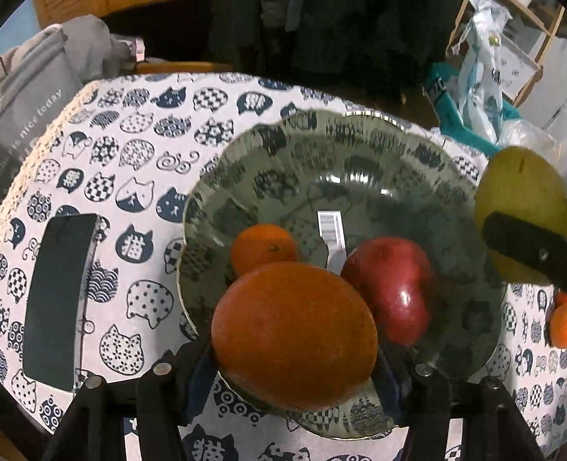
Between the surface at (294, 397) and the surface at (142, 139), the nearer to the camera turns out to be the surface at (294, 397).
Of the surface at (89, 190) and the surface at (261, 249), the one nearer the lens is the surface at (261, 249).
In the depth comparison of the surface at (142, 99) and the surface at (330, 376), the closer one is the surface at (330, 376).
